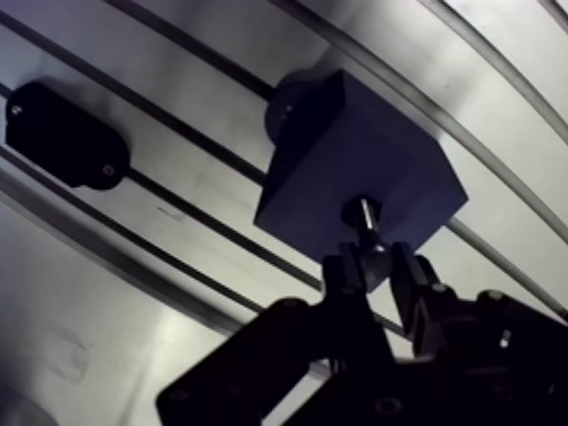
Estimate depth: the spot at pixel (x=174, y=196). approx. 29.8 centimeters
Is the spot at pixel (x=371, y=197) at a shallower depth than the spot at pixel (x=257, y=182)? yes
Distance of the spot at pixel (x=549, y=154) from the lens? approx. 24.5 centimeters
